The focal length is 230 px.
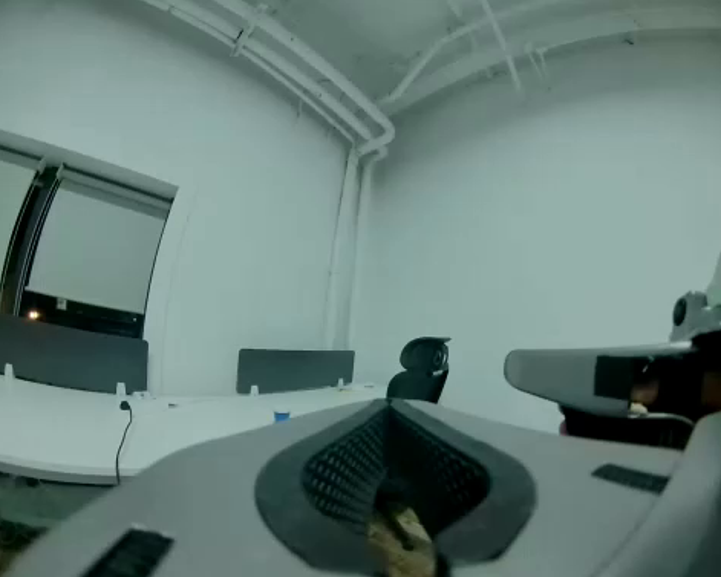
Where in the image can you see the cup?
(277, 417)

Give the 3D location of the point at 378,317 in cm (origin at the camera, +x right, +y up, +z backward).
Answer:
(14.4, -23.2, -182.1)

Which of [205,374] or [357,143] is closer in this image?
[205,374]

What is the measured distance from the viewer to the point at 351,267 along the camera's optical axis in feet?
6.091

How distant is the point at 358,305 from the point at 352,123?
1473mm

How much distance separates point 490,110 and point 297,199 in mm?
1714

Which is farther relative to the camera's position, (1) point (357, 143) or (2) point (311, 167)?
(1) point (357, 143)

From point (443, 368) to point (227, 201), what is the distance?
147.3 cm

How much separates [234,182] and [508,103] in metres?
2.105

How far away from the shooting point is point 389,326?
68.49 inches

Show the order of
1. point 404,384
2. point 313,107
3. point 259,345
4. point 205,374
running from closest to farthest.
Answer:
point 404,384
point 205,374
point 259,345
point 313,107

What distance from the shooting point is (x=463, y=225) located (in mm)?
1480

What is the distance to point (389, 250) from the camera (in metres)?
1.889

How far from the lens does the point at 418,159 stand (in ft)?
6.179

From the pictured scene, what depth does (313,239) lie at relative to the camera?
5.354ft

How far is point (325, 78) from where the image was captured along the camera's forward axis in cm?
143.5

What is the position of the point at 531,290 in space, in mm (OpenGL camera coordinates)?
(969, -8, -1106)

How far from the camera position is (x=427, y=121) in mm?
1897
